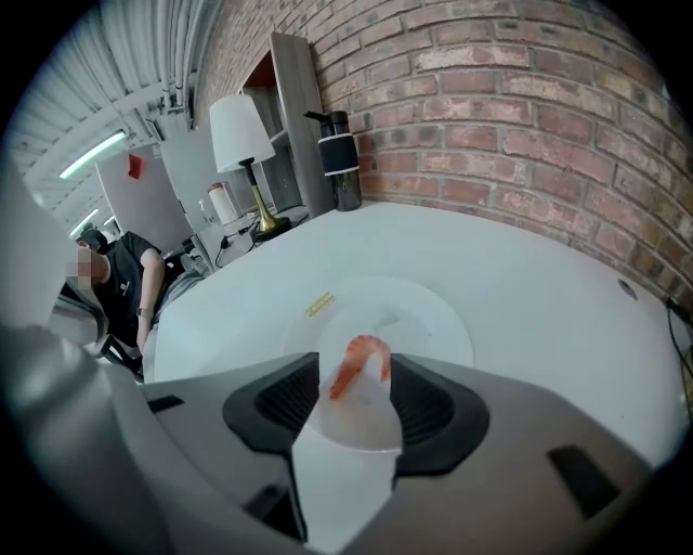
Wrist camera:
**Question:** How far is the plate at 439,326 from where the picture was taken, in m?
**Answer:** 0.124 m.

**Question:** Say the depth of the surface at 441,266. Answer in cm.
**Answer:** 19.6 cm.

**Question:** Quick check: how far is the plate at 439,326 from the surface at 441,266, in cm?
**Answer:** 10.1 cm.

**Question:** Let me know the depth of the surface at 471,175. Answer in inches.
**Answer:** 10.3 in.

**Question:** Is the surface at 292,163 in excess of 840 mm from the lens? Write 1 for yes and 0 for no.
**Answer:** 0

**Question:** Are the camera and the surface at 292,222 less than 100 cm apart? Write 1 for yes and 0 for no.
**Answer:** 1

